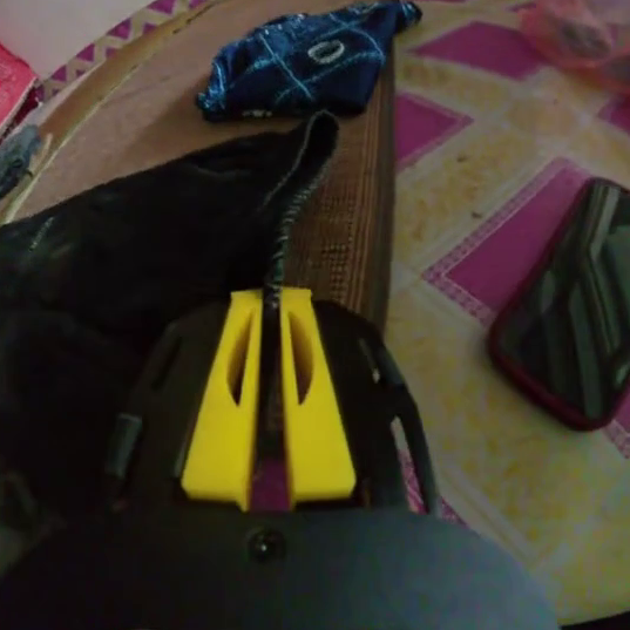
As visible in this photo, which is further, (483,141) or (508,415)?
(483,141)

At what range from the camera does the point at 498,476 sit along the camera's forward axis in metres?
0.218

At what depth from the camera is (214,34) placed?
93.0cm

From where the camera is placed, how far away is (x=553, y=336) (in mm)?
234

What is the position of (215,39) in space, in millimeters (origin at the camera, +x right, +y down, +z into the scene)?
(-324, -976, 882)

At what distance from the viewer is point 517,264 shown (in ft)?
0.931

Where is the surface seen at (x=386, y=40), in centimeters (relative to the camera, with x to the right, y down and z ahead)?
(14.1, -46.0, 44.2)

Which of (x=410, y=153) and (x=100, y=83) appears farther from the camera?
(x=100, y=83)

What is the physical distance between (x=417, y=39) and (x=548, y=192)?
0.469 m

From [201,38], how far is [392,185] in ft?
4.036

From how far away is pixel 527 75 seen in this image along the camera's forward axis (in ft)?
1.278

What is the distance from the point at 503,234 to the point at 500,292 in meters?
0.068

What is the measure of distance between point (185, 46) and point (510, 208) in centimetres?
135.3

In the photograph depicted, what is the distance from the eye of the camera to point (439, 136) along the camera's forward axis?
38.2 cm

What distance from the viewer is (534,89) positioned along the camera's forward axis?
1.227ft

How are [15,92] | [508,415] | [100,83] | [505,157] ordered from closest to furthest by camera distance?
[508,415] → [505,157] → [100,83] → [15,92]

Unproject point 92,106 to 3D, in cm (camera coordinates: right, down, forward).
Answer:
(-93.4, -88.7, 102.0)

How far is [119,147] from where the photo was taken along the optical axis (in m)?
0.668

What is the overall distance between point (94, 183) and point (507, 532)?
90.2cm

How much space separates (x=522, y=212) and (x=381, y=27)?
0.421 m

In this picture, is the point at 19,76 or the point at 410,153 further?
the point at 19,76

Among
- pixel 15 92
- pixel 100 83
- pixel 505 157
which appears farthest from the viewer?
pixel 15 92

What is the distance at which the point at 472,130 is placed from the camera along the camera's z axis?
1.221 ft
